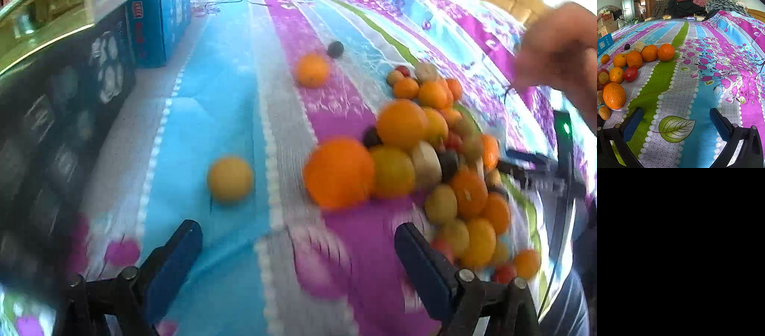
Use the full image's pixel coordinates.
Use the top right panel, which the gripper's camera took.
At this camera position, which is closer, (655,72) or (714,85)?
(714,85)

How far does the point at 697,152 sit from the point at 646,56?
0.630ft

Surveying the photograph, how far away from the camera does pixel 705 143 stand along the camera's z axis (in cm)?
7.1

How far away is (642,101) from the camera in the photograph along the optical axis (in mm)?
99

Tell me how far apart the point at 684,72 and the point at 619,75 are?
0.414 ft

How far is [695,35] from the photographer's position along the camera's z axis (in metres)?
0.30

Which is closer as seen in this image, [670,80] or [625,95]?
[625,95]

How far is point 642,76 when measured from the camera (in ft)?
0.46

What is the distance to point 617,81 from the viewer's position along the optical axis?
11.6 cm

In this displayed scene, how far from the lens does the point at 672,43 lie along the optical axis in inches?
9.36

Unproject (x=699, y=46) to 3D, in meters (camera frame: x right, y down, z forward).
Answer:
(0.061, -0.119, 0.226)

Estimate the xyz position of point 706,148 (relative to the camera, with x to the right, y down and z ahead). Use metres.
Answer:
(0.031, 0.074, 0.067)

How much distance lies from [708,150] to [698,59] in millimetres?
175

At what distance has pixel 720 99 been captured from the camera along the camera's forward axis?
108mm

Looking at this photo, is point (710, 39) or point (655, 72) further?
point (710, 39)

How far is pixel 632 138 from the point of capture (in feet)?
0.23

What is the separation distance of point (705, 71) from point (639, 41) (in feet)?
0.99
